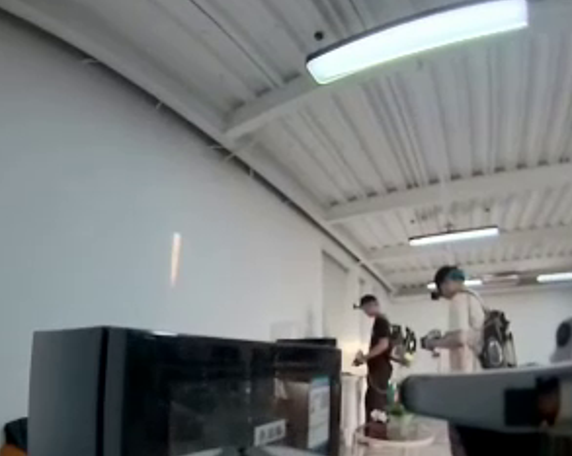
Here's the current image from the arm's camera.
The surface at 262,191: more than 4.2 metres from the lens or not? No
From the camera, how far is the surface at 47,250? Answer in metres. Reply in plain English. 1.15 metres.
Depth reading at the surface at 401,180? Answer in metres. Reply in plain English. 3.36 metres or so.
